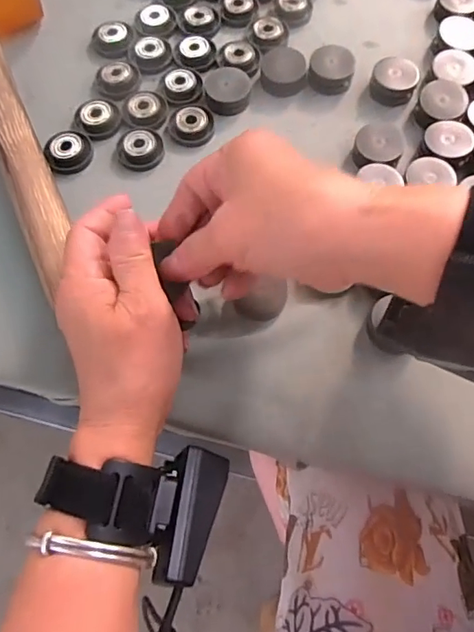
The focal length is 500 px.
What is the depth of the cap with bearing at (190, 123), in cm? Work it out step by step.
Edges: (167, 126), (214, 126)
True size ≈ 3.4 cm
Size in the image = 214 − 167 = 47 px
Depth = focal length × true size ÷ size in the image = 500 × 3.4 ÷ 47 = 36.2 cm
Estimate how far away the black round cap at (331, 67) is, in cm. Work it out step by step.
Edges: (331, 44), (331, 95)
True size ≈ 3.7 cm
Size in the image = 95 − 44 = 51 px
Depth = focal length × true size ÷ size in the image = 500 × 3.7 ÷ 51 = 36.3 cm
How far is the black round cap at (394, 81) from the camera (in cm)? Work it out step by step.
Edges: (369, 81), (419, 81)
True size ≈ 3.6 cm
Size in the image = 419 − 369 = 50 px
Depth = focal length × true size ÷ size in the image = 500 × 3.6 ÷ 50 = 36.0 cm
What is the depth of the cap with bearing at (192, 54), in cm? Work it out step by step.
Edges: (174, 53), (216, 53)
True size ≈ 3.2 cm
Size in the image = 216 − 174 = 42 px
Depth = focal length × true size ÷ size in the image = 500 × 3.2 ÷ 42 = 38.1 cm
